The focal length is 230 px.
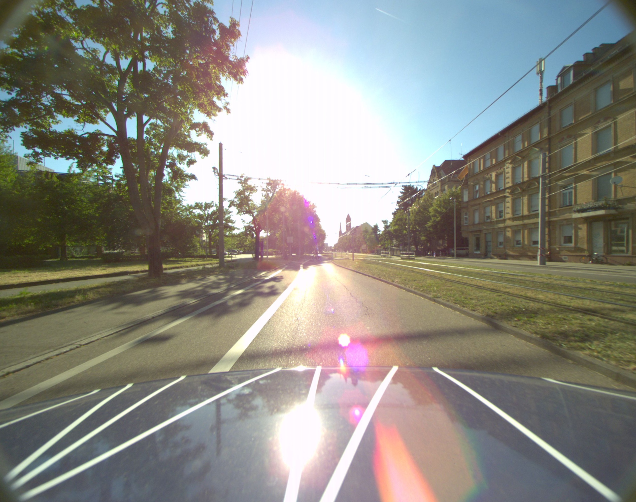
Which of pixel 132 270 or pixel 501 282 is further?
pixel 132 270

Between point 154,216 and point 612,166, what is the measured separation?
3207 centimetres

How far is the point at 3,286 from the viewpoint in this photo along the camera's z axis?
8.61 meters

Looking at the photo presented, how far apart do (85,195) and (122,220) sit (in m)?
4.75

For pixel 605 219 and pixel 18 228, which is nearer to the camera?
pixel 605 219

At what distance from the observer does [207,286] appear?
10.9 m

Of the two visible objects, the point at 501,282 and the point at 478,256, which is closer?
the point at 501,282

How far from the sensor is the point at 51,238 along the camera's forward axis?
987 inches

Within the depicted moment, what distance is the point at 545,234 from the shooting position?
19601mm

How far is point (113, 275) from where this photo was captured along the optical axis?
12859mm

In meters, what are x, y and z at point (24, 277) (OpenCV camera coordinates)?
(-14.01, 1.29, 10.86)

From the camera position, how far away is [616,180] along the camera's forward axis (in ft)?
56.0

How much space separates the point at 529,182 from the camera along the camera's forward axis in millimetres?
24498

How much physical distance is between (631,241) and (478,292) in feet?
64.9

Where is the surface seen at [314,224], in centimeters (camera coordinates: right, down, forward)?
(-120, -796, 6961)

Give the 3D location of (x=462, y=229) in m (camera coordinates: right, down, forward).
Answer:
(23.02, -3.37, 35.87)

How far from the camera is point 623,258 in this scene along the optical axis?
16.9 meters

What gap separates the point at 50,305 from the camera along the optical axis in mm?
6425

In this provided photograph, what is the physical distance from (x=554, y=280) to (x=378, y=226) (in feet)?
227

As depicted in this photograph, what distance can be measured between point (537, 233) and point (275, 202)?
29329 millimetres

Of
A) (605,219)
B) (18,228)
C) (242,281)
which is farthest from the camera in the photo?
(18,228)

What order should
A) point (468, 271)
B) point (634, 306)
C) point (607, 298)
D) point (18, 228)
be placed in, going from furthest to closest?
point (18, 228) → point (468, 271) → point (607, 298) → point (634, 306)

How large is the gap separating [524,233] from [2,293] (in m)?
38.8
